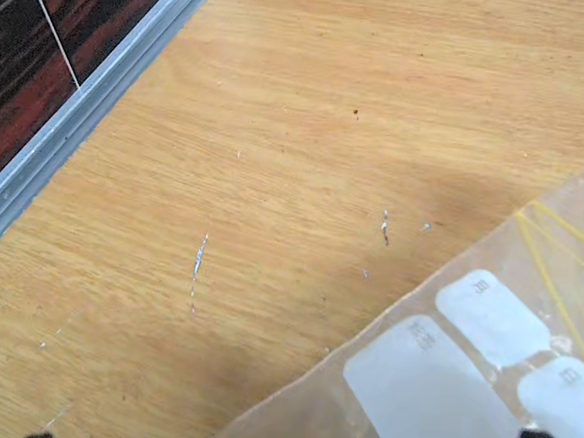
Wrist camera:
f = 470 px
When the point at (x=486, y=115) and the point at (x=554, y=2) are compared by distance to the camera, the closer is the point at (x=486, y=115).
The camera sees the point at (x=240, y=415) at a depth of 177 mm.
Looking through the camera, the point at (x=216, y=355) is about 190 mm away.
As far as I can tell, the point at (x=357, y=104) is 270 mm from the camera.
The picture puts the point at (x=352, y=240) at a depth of 217 mm.
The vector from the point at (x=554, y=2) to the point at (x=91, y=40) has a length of 332 mm.
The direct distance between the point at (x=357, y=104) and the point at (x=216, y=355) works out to 154 mm.
